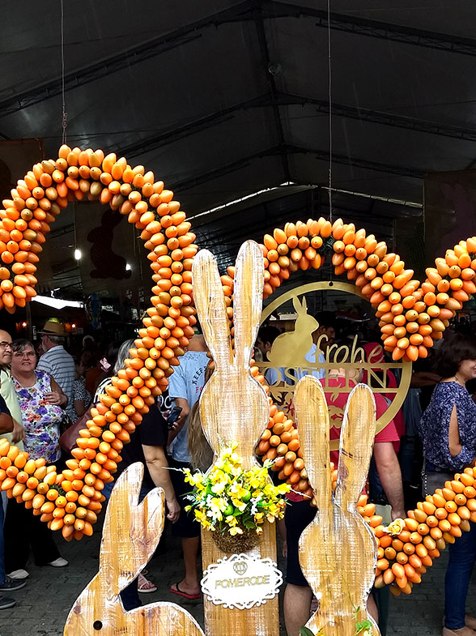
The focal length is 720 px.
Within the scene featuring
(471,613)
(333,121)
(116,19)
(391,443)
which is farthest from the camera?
(333,121)

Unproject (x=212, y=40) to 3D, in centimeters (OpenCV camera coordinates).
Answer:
(-34, -365, 996)

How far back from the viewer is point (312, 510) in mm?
3223

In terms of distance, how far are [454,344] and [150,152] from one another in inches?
408

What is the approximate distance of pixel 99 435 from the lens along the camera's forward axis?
2.93m

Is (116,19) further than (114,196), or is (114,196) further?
(116,19)

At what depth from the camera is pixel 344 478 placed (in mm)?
2580

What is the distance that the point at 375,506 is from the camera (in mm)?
2975

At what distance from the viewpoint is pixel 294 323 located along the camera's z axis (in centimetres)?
315

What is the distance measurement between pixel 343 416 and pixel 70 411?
4077 millimetres

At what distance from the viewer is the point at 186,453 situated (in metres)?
4.64

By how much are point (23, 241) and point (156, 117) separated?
9338 millimetres

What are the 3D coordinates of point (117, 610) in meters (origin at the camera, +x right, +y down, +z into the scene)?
(-0.45, 1.10, 2.59)

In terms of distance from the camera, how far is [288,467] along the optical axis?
284cm

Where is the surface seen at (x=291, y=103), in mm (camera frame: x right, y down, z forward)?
(928, -3685, 12933)

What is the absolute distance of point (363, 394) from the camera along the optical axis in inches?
101

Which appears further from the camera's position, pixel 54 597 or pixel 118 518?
pixel 54 597

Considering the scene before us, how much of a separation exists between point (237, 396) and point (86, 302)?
11518 mm

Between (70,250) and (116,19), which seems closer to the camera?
(116,19)

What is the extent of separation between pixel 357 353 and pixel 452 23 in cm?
682

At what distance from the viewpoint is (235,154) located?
15476 mm

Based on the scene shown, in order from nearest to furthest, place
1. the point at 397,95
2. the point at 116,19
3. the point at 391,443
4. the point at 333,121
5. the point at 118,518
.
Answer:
the point at 118,518
the point at 391,443
the point at 116,19
the point at 397,95
the point at 333,121

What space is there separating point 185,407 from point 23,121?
7.23 meters
